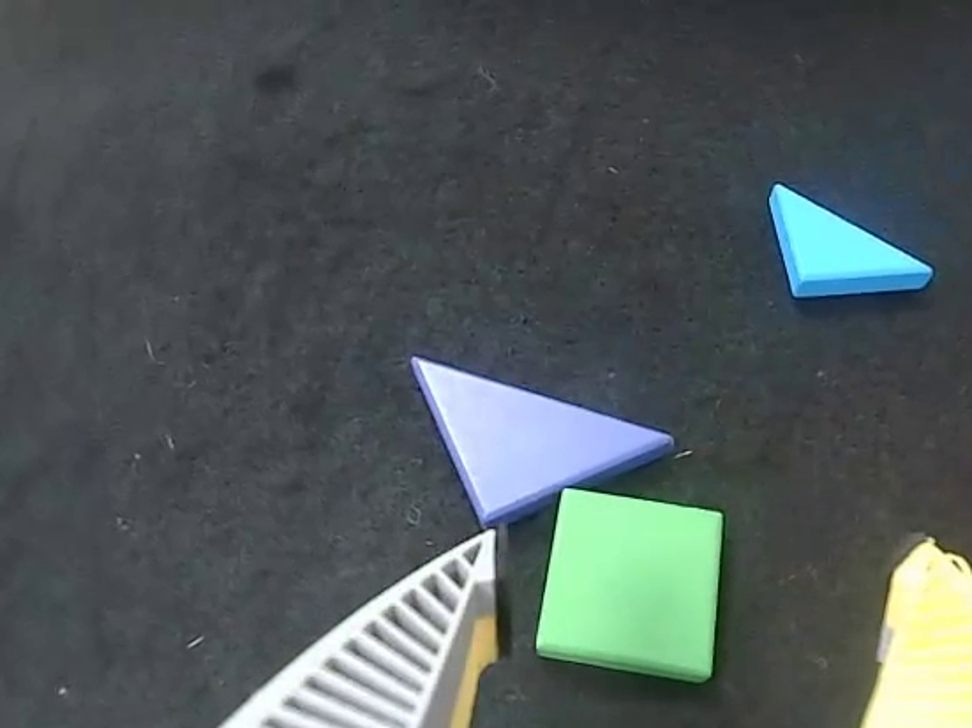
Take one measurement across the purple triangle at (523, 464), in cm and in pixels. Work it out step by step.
Real span ≈ 3.1 cm
Opposite edges: (505, 522), (545, 396)
Span in pixels = √((545 − 505)² + (522 − 396)²) = 132 px
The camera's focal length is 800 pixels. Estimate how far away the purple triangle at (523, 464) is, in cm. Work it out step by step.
Distance = focal length × real span ÷ span in pixels = 800 × 3.1 ÷ 132 = 18.8 cm
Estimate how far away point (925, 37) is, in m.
0.254
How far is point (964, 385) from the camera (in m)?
0.194
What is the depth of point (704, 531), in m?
0.167
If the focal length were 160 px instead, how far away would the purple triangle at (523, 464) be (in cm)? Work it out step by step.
Distance = focal length × real span ÷ span in pixels = 160 × 3.1 ÷ 132 = 3.8 cm
